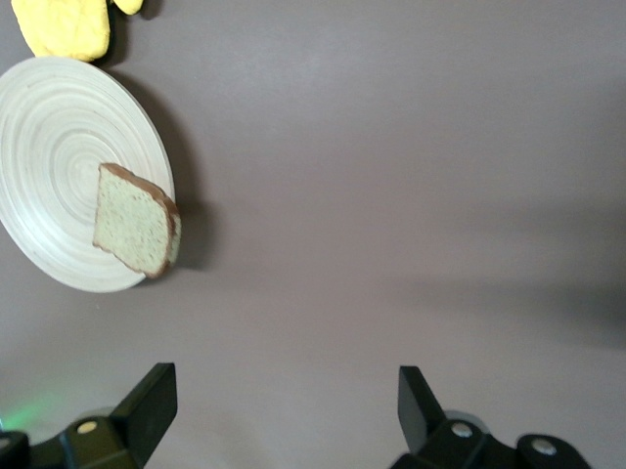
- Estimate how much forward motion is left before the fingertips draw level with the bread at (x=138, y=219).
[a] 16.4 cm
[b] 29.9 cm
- b
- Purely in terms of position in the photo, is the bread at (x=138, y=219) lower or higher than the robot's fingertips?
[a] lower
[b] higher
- b
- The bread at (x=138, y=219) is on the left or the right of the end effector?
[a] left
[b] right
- a
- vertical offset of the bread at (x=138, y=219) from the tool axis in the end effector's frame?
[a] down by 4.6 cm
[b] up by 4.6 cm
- b
